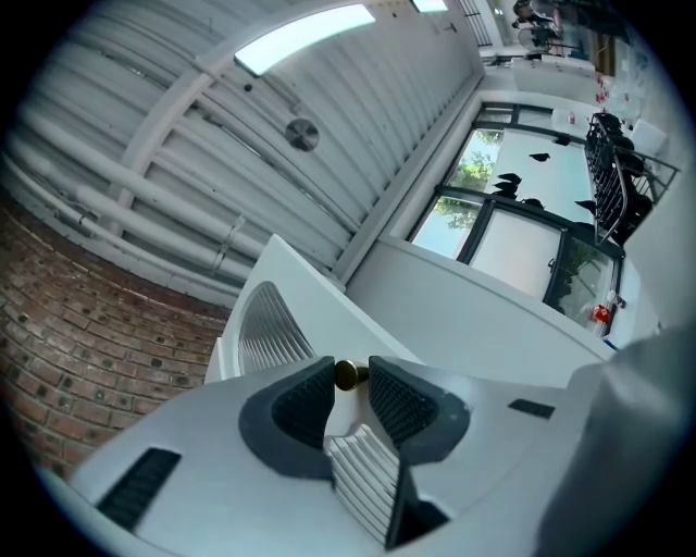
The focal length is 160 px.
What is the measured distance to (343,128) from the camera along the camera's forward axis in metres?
1.16

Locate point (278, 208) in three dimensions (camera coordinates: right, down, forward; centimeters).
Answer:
(-56.4, -53.1, 119.0)

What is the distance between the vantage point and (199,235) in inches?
29.99

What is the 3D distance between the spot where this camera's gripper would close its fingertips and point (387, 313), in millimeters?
1277

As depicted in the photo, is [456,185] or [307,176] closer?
[307,176]

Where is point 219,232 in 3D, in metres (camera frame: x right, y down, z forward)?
(-0.672, -0.221, 0.699)

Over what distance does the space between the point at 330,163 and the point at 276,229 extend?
725 mm

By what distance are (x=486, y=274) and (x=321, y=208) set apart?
4.728 ft

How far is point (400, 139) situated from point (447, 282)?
167.9 cm

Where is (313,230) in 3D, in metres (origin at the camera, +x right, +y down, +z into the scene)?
(-0.338, -0.419, 1.468)

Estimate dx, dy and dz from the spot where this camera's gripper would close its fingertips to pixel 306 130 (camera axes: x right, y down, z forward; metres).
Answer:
(-0.240, -0.816, 0.571)

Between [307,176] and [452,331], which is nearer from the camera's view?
[452,331]

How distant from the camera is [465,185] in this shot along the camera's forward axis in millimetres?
1614

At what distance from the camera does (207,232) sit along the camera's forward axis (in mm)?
670

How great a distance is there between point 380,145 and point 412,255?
3.949 ft

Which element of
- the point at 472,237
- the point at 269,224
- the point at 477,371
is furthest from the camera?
the point at 472,237

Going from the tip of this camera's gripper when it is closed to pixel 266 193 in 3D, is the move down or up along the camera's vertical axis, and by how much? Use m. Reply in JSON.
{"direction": "up", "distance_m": 0.669}

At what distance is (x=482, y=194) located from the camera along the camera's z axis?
1389 millimetres

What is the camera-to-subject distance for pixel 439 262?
122.1 centimetres

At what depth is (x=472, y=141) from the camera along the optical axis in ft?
5.62

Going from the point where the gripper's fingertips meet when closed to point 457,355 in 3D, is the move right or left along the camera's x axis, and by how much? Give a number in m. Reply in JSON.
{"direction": "right", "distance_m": 0.682}

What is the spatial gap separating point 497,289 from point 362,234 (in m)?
1.30

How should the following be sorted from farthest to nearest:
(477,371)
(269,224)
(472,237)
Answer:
(472,237), (269,224), (477,371)

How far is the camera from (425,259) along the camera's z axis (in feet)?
4.29

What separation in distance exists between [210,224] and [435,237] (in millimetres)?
1925

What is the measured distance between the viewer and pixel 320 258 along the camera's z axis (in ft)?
5.40

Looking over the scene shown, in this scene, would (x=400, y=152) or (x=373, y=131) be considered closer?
(x=373, y=131)
